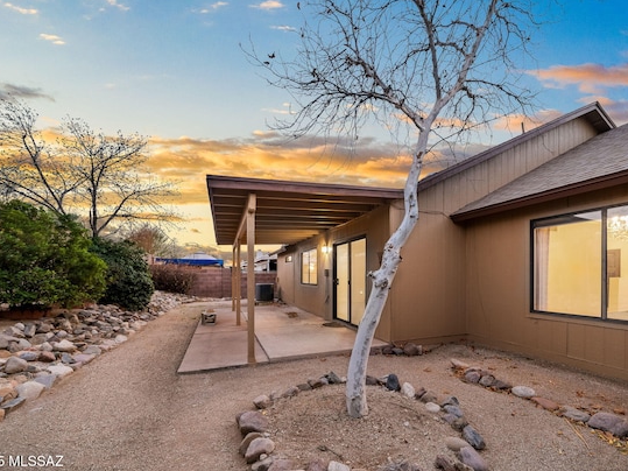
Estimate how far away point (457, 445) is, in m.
2.596
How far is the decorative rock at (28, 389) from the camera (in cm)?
373.6
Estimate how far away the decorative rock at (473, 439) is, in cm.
273.3
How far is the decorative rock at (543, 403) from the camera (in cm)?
348.0
